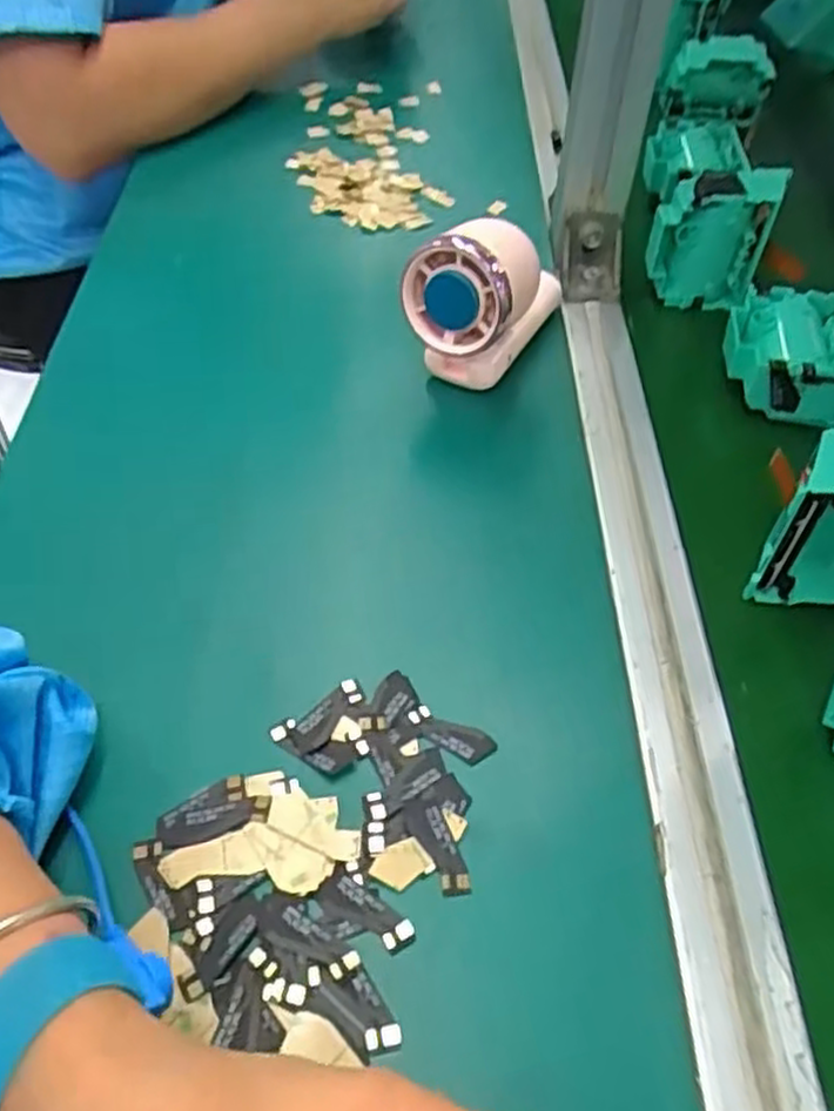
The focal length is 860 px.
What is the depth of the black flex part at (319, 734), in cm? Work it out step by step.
Edge pixels: (274, 744), (361, 688)
Actual size ≈ 4.1 cm
Size in the image = √((361 - 274)² + (744 - 688)²) = 103 px
Distance from the camera = focal length · actual size / size in the image = 860 · 4.1 / 103 = 34.2 cm
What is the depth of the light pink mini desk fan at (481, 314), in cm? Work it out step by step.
Edge pixels: (528, 235), (424, 364)
Actual size ≈ 9.0 cm
Size in the image = √((528 - 424)² + (364 - 235)²) = 166 px
Distance from the camera = focal length · actual size / size in the image = 860 · 9.0 / 166 = 46.6 cm
